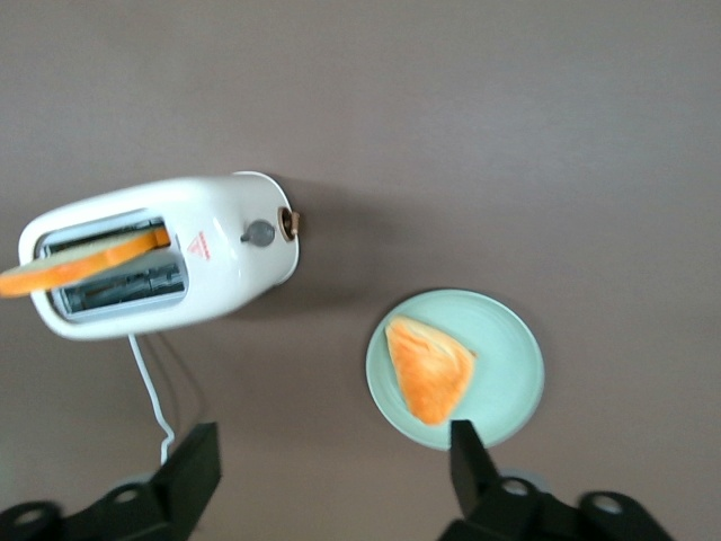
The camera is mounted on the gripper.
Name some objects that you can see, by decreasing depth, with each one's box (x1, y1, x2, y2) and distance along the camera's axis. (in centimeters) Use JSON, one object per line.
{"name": "light green plate", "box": [366, 290, 544, 450], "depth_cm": 50.7}
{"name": "bread slice", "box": [385, 316, 477, 425], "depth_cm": 47.7}
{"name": "white toaster", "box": [19, 172, 300, 339], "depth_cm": 36.6}
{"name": "bread slice", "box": [0, 225, 171, 298], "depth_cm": 32.5}

